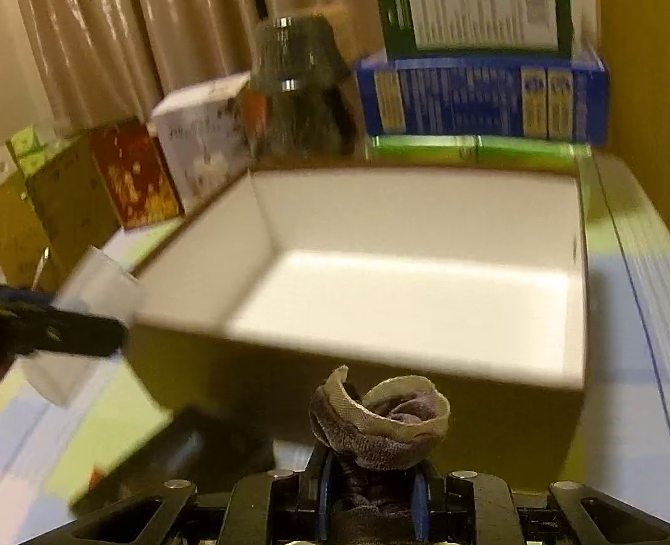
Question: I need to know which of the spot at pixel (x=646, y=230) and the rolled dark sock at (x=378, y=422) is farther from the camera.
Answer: Farther: the spot at pixel (x=646, y=230)

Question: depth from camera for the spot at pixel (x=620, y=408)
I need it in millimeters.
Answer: Maybe 296 mm.

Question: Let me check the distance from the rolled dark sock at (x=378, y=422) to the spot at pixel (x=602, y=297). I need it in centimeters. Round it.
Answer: I get 39 cm.

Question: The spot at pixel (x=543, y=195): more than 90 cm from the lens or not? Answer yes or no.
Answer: No.

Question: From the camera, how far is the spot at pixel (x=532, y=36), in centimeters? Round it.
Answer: 41 cm.

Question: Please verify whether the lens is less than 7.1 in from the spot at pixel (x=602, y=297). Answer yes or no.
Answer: No.

